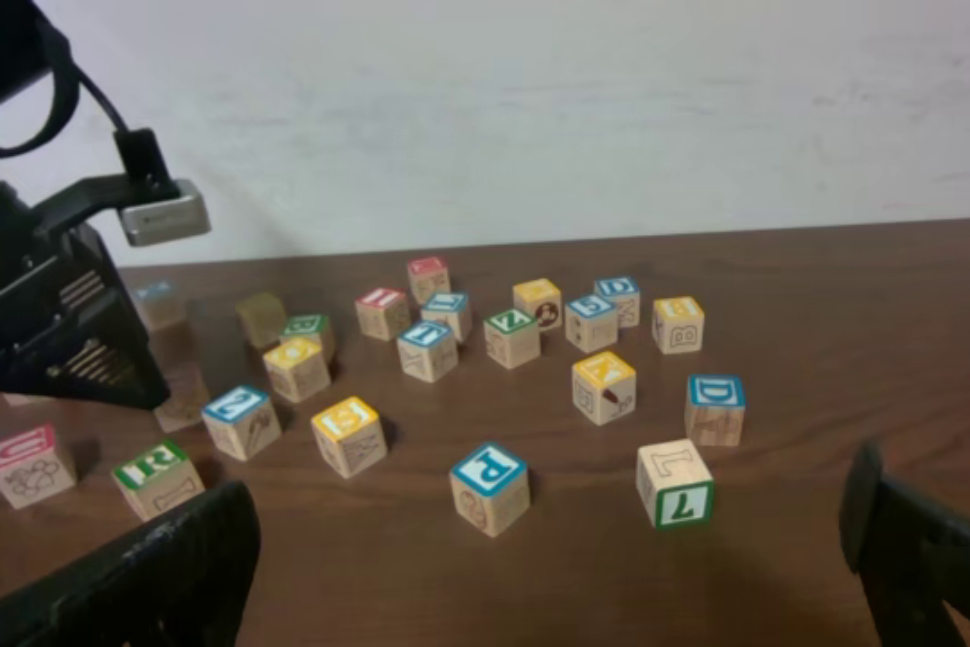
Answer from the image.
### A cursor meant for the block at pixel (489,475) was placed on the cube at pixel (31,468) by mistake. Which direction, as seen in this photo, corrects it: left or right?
right

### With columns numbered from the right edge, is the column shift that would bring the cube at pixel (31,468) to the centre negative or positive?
negative

